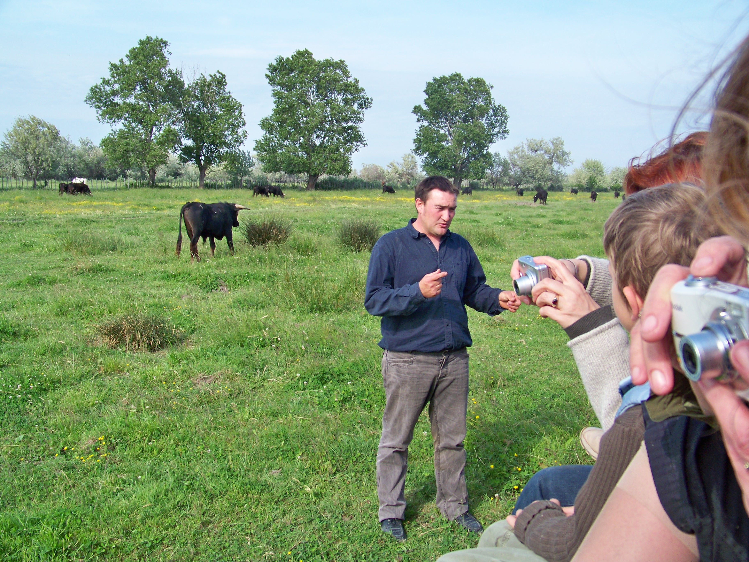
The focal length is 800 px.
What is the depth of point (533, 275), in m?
1.451
